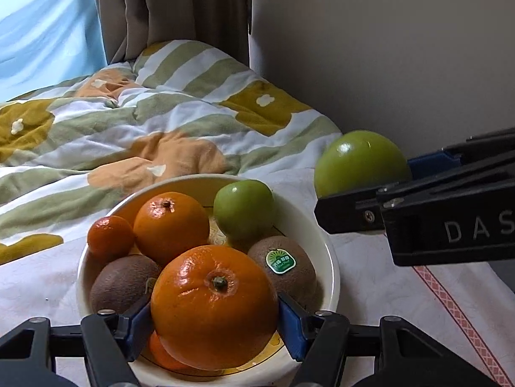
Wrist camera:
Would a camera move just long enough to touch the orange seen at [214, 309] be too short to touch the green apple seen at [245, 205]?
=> Yes
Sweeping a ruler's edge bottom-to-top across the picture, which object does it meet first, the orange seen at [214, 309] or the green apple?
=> The orange
